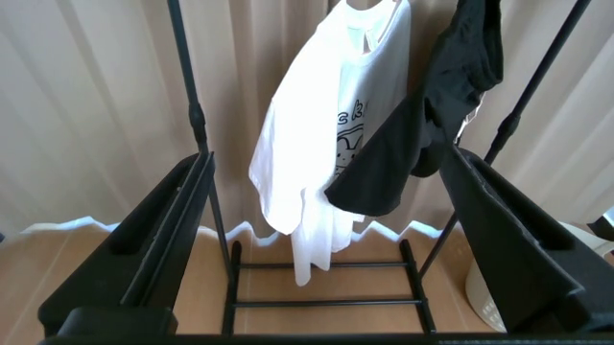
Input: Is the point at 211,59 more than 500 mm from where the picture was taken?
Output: yep
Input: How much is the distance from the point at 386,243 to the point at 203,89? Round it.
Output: 102 cm
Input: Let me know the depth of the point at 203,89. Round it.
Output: 91 cm
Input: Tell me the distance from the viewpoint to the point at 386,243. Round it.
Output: 143 cm
